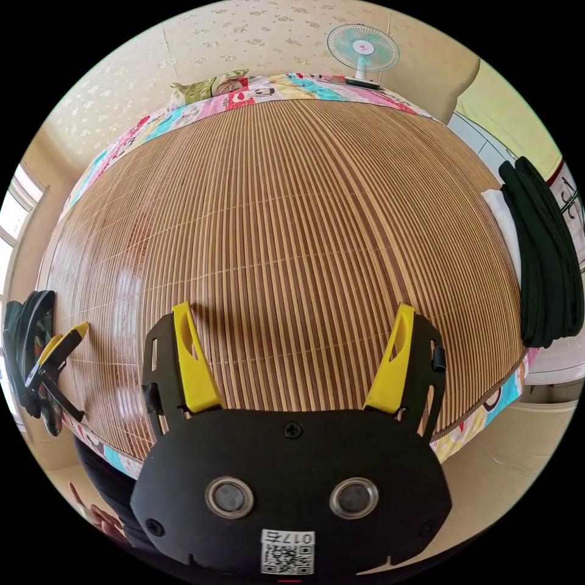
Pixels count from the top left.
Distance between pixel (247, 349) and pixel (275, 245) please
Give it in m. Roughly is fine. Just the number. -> 0.09
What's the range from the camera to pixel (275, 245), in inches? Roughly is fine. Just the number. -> 5
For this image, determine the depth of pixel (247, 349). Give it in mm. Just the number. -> 119
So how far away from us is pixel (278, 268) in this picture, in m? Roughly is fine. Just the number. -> 0.13
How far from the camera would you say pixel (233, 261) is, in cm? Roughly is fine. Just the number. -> 14
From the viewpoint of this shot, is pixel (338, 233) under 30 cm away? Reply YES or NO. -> YES
